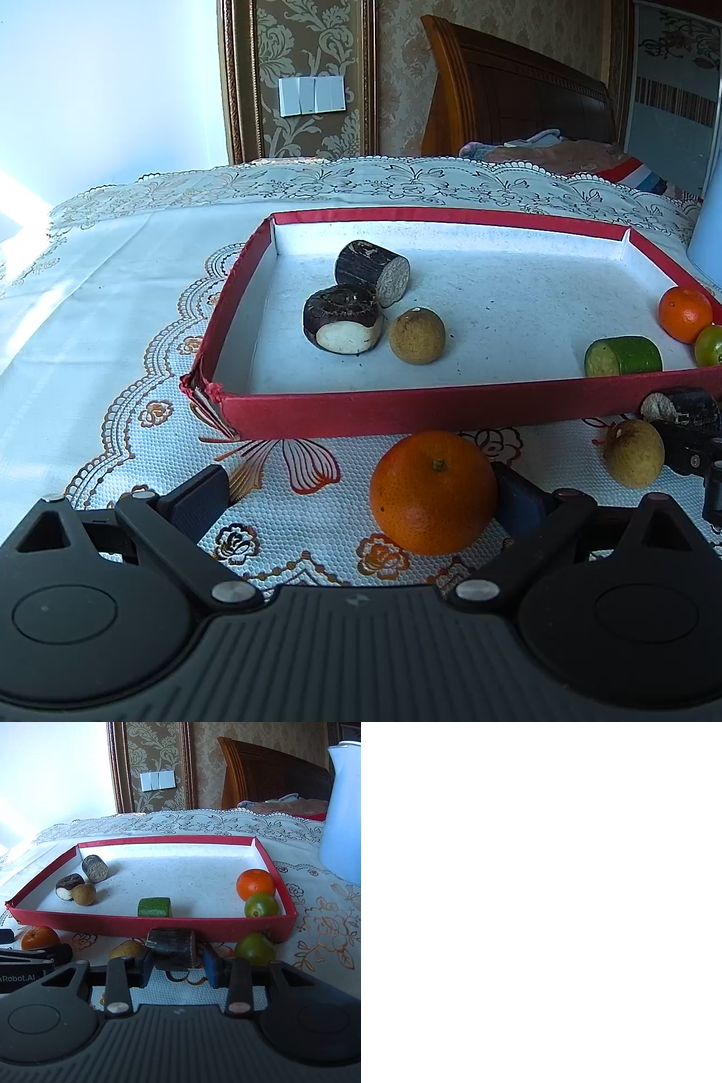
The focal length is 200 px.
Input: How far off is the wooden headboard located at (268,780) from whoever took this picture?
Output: 43.8 inches
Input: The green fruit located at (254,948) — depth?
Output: 5.6 inches
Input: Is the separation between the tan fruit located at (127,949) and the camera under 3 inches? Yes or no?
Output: no
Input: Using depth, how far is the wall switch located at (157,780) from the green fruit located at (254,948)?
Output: 37.1 inches
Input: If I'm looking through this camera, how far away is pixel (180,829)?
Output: 17.9 inches
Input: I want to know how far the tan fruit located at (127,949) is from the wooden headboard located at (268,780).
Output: 56.1 inches
